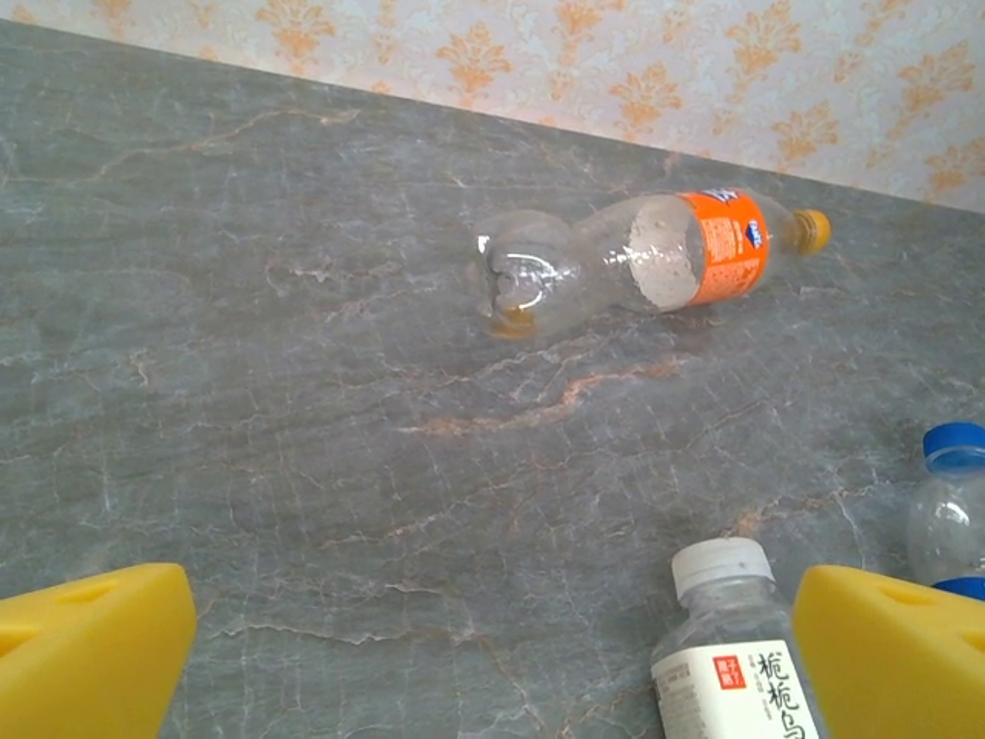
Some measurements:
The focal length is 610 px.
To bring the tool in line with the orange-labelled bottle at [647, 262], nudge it right.
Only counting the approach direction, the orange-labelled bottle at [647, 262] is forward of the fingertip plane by twenty-six centimetres.
